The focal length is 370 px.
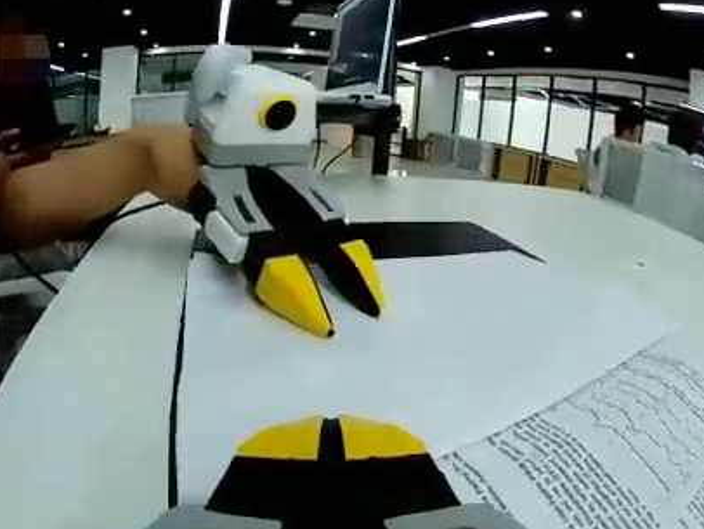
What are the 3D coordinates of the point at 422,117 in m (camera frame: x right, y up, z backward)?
(1.237, 2.537, -5.866)

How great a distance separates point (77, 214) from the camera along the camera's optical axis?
10.03 inches

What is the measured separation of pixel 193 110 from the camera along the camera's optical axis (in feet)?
0.721

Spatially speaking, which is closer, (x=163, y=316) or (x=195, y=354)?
(x=195, y=354)

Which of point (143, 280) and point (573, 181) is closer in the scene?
point (143, 280)

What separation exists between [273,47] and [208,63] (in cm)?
635.8

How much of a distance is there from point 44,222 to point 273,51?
6.317m

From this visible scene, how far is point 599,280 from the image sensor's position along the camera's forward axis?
0.991ft

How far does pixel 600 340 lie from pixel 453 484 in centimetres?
16.3

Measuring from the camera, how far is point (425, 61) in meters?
5.546

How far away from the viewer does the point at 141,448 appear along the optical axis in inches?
4.15

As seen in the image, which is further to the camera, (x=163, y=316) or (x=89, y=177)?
(x=89, y=177)

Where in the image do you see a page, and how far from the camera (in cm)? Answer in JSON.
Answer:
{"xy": [465, 344], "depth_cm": 19.1}

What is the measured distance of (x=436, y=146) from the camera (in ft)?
19.624

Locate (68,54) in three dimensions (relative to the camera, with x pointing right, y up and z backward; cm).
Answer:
(-492.1, 373.2, -414.0)

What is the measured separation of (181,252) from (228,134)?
0.122m

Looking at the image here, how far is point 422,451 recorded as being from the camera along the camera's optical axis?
0.286ft

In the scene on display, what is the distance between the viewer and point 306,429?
4.05 inches
